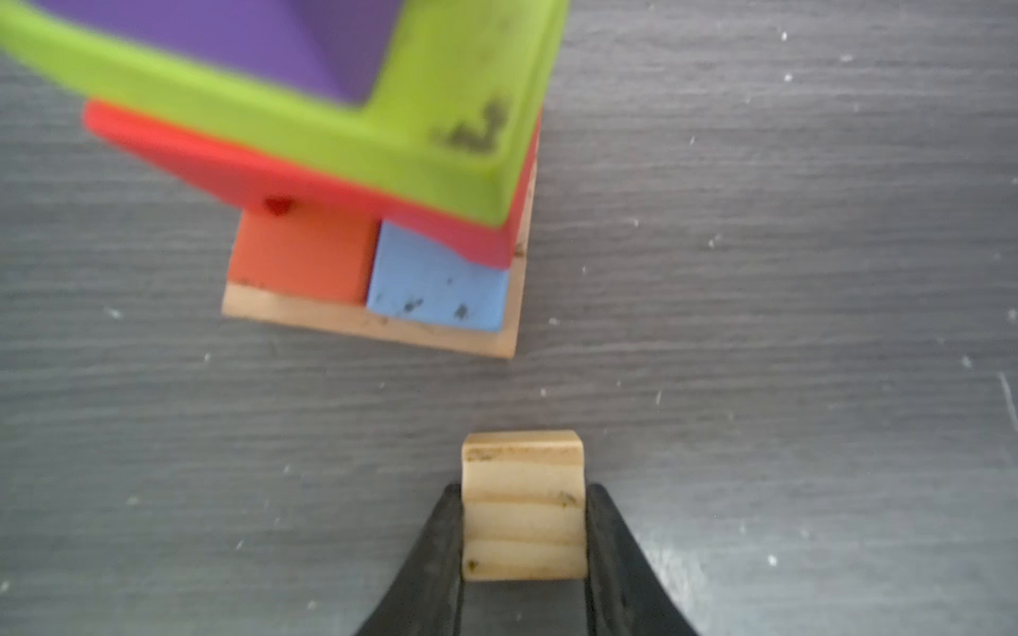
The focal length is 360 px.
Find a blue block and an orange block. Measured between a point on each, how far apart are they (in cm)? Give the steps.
Blue block: at (435, 285), depth: about 7.6 cm
Orange block: at (303, 259), depth: about 7.6 cm
Difference in the image plane: about 2.9 cm
Depth difference = 7.6 - 7.6 = 0.0 cm
Distance = sqrt(difference in the image plane^2 + depth difference^2) = sqrt(2.9^2 + 0.0^2) = 2.9 cm
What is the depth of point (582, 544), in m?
0.085
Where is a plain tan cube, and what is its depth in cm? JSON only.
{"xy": [523, 517], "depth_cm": 8.5}
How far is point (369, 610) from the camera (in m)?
0.095
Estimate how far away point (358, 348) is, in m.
0.103
